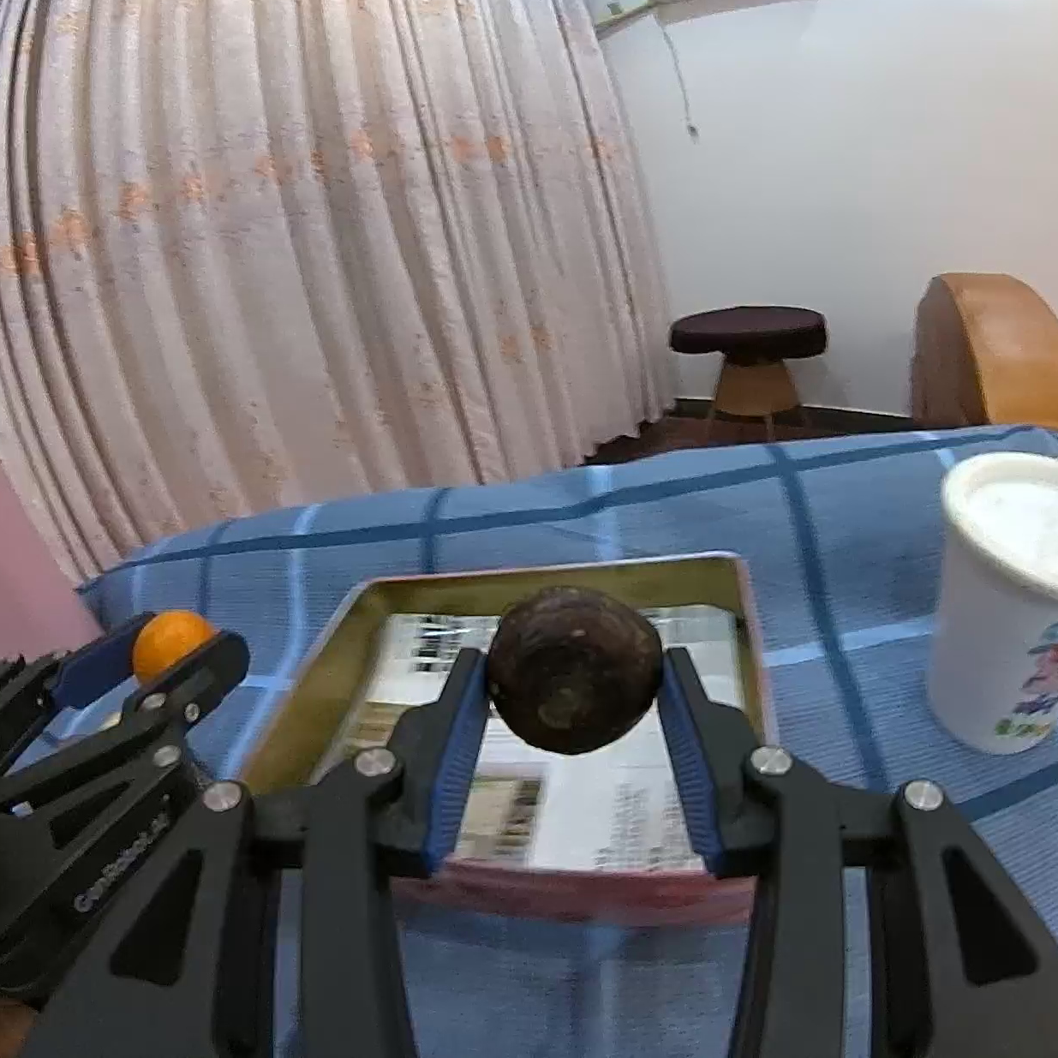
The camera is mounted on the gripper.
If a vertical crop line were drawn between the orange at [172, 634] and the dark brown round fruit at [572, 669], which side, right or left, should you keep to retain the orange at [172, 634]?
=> left
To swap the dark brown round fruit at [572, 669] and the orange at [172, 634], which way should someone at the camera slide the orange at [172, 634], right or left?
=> right
